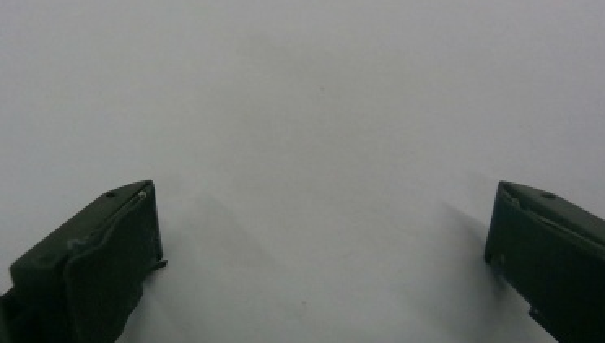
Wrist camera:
Distance from the spot at (420, 296) to the spot at (142, 311), in m? Just the number. -> 0.073
Using depth, how far is the spot at (514, 321) from the spot at (446, 267), in m? Just the number. -> 0.021
How far back from the lens is the spot at (420, 296), in m? Just the number. -> 0.094
How far off is the spot at (584, 173) from whoever took this picture, in m? Just the number. -> 0.114
Depth reading at the spot at (142, 311), in m? Just the number. -> 0.090
Is the spot at (446, 267) nearer the camera than the spot at (270, 90) is? Answer yes or no. -> yes
